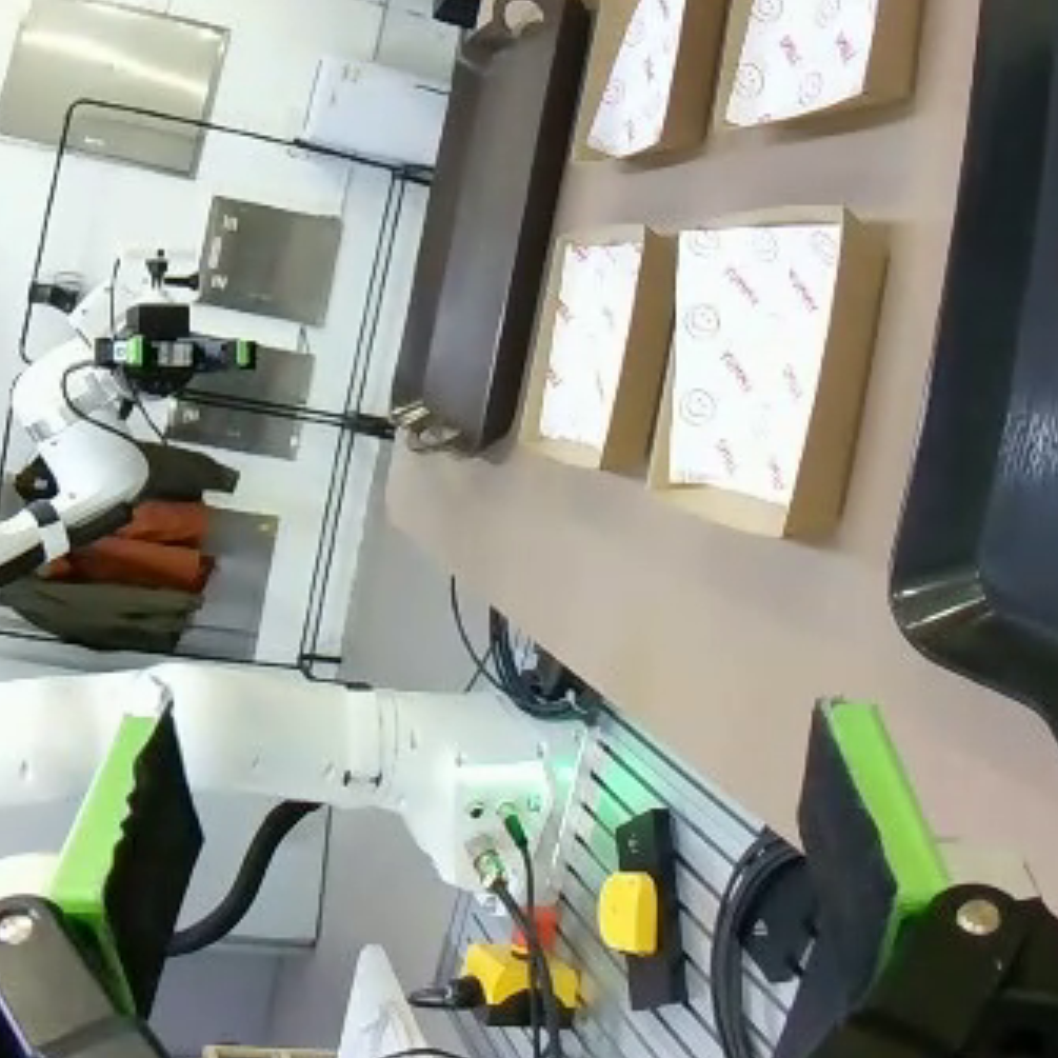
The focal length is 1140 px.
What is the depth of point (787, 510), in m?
0.473
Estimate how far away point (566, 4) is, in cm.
84.2
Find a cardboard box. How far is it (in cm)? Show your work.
Pixel: (626, 405)
Edge pixels: (580, 466), (622, 227)
Apparent size = sqrt((622 - 580)^2 + (466 - 227)^2) = 243 px
True size ≈ 15.0 cm
Distance = focal length * true size / apparent size = 1140 * 15.0 / 243 = 70.4 cm
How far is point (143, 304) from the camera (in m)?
1.040
